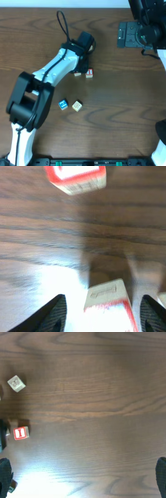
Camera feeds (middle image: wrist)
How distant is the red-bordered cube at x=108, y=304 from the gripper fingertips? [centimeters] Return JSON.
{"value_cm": 0.6}
